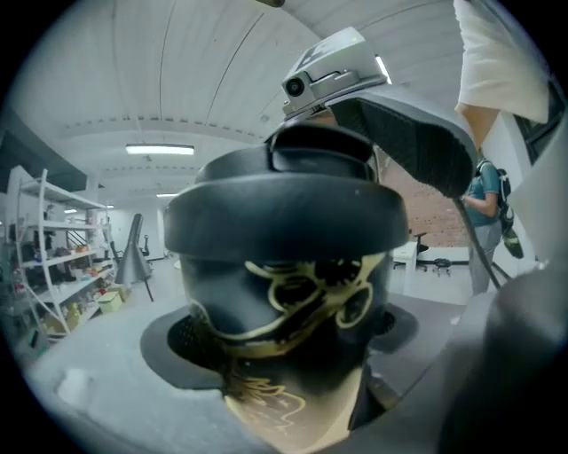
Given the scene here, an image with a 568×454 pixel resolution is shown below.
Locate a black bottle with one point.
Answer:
(297, 293)

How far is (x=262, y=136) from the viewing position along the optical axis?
2226 mm
